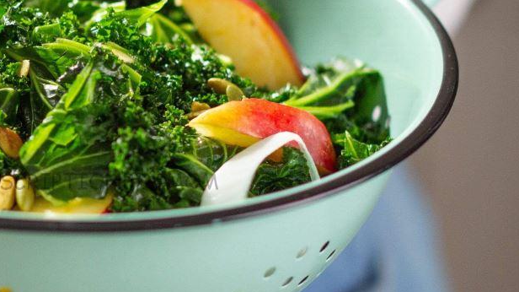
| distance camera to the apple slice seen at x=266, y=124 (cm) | 52.3 |
